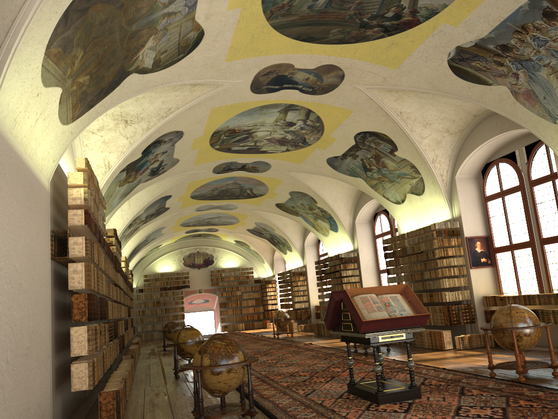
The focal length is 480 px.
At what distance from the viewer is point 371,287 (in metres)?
8.69

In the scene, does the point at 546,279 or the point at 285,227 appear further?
the point at 285,227

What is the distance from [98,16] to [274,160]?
12.9m

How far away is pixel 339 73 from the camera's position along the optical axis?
12.3 meters

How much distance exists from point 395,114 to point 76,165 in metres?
8.94

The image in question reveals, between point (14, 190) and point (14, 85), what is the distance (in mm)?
1259

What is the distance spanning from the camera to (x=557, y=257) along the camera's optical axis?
1281cm

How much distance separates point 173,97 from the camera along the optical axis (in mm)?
11775

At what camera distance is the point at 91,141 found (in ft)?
39.7

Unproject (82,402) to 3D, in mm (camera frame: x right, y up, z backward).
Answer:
(-4519, -4222, -11114)

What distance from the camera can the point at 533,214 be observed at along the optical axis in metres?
13.6

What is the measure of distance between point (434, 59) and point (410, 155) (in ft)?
15.1

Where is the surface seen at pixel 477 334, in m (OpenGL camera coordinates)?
(5.83, -3.38, -14.23)

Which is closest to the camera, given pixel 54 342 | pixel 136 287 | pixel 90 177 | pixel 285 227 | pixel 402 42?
pixel 54 342

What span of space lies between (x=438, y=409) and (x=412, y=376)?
95cm

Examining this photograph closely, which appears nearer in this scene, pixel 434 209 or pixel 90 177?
pixel 90 177

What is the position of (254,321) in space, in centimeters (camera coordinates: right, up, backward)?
(-194, -817, -3860)

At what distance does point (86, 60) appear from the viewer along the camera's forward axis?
7.14 meters

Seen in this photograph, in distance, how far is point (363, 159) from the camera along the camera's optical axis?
673 inches

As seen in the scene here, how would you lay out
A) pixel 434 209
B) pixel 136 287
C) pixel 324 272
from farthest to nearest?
pixel 136 287
pixel 324 272
pixel 434 209

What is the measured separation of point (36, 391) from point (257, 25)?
7.51 meters

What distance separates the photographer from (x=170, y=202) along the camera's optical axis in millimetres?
22889

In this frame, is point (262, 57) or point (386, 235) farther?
point (386, 235)
